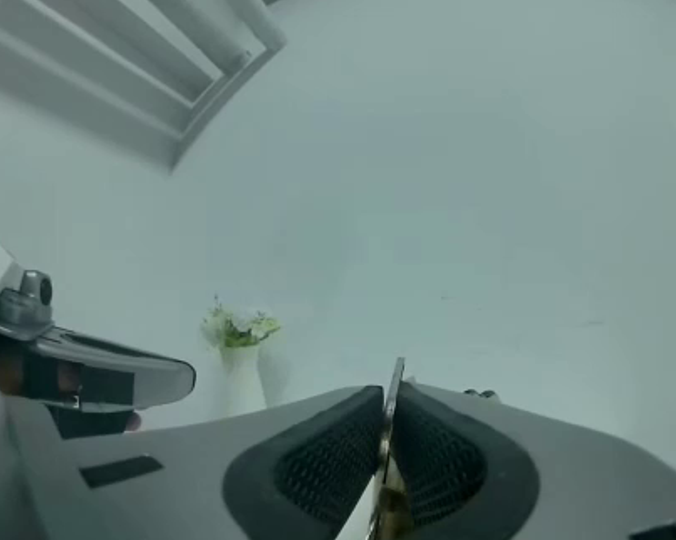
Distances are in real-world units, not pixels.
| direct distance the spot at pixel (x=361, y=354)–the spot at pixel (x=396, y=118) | 55.7 cm. |
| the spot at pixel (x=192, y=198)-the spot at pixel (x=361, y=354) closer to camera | The spot at pixel (x=361, y=354). |
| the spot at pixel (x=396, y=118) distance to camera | 54.8 cm. |
